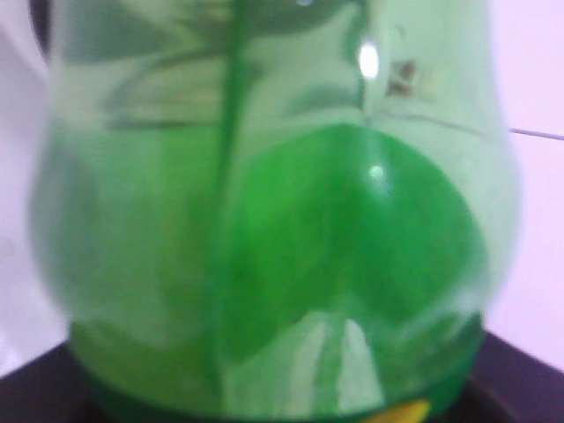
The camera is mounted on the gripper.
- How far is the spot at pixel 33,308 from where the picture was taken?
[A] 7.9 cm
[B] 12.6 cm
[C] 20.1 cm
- [C] 20.1 cm
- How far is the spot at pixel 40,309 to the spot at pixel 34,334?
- 1.1 cm
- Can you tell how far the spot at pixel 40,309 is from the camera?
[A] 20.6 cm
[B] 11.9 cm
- [A] 20.6 cm
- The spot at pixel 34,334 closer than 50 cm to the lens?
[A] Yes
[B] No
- [A] Yes
